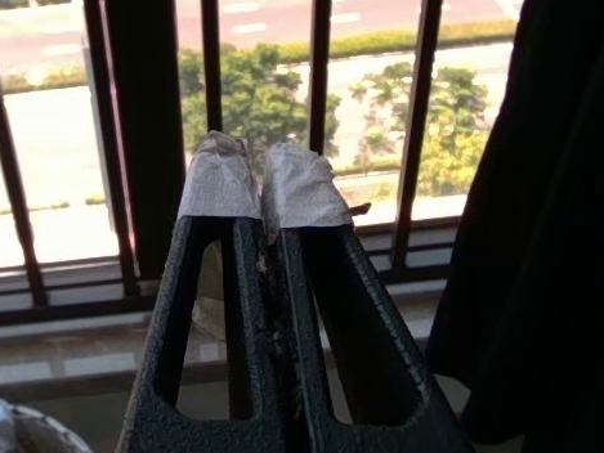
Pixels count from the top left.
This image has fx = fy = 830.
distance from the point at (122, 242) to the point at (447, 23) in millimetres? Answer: About 502 mm.
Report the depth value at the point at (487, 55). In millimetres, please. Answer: About 1055 mm.
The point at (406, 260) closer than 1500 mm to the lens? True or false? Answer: True.
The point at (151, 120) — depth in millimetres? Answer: About 996 mm.
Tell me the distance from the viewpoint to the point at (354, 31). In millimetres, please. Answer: About 982 mm.
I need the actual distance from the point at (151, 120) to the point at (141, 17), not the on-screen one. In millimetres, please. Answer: About 140 mm.
